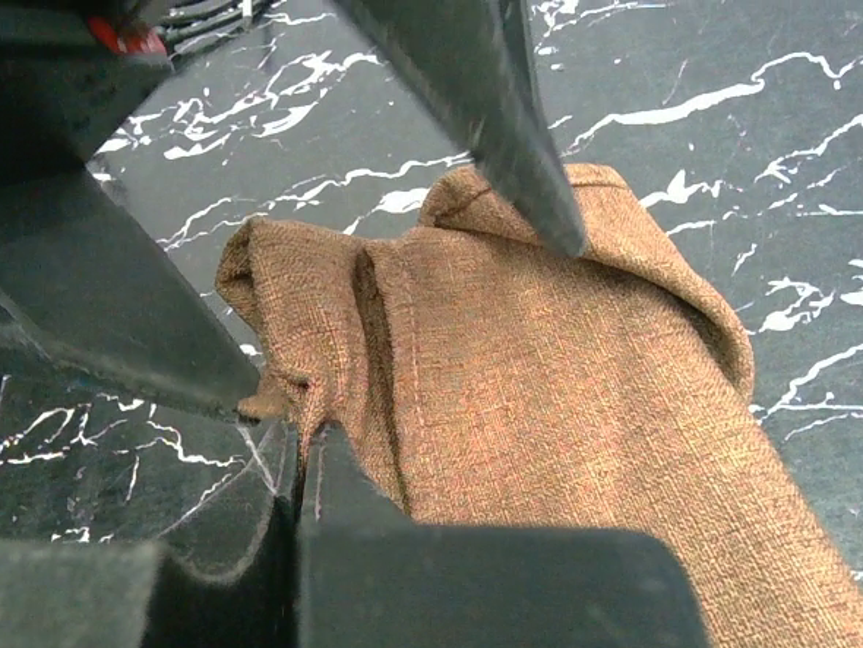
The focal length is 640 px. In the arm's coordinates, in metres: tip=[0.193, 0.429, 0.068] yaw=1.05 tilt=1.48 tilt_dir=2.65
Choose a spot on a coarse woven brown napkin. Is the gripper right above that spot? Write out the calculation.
Coarse woven brown napkin: at (531, 379)
Where the gripper would land: (307, 432)
Offset right in the image ≈ 0.053 m
Offset up in the image ≈ 0.024 m
Image right, in the arm's axes = (cos(yaw), sin(yaw)) = (cos(1.05), sin(1.05)) = (0.498, 0.867)
Image up, in the arm's axes = (-sin(yaw), cos(yaw)) = (-0.867, 0.498)
Move = offset right × image right + offset up × image up = 0.053 × (0.498, 0.867) + 0.024 × (-0.867, 0.498) = (0.006, 0.058) m
New position = tip + move = (0.193, 0.429) + (0.006, 0.058) = (0.199, 0.487) m
Distance to move = √(0.006² + 0.058²) = 0.058 m
Lined up (within 0.02 m)? 0.058 ≥ 0.02, so no
